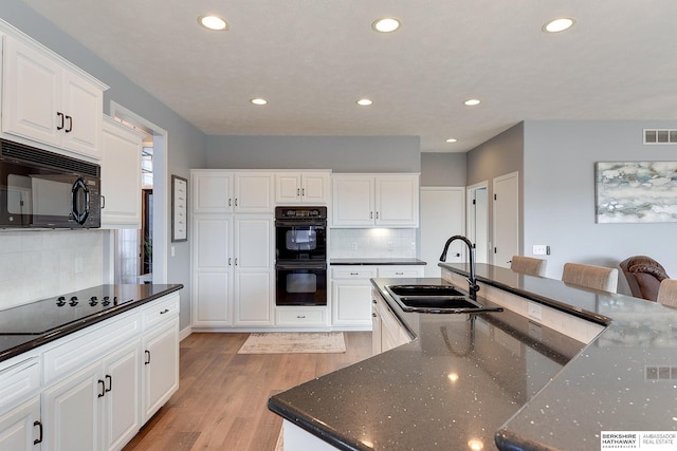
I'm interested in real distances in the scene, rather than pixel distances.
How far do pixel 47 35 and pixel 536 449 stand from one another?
10.5ft

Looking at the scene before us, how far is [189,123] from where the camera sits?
4.45 metres

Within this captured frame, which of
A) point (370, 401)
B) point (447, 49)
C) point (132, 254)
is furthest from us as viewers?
point (132, 254)

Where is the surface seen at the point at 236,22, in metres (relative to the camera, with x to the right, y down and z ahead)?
(-0.65, -1.29, 2.26)

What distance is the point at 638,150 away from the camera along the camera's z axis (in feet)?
14.3

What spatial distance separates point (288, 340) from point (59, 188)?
2923 millimetres

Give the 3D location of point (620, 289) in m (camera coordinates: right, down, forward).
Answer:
(3.47, 0.80, 4.39)

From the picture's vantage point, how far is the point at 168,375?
252 centimetres

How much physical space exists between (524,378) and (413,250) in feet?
13.4

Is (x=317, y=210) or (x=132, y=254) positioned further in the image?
(x=132, y=254)

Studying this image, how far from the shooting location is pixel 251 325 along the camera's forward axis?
4496 millimetres

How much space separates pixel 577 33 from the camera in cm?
238

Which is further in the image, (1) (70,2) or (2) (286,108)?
(2) (286,108)

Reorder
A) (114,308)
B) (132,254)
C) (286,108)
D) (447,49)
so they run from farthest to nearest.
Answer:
(132,254), (286,108), (447,49), (114,308)

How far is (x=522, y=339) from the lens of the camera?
139 cm

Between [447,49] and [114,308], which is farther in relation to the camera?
[447,49]

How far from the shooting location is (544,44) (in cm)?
253

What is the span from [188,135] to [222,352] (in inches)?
104

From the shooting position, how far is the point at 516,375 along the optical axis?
3.38 ft

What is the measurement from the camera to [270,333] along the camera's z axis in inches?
177

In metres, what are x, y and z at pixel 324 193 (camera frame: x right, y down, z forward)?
(-0.18, -0.40, 4.51)

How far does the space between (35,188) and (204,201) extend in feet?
9.10

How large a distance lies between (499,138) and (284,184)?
309cm
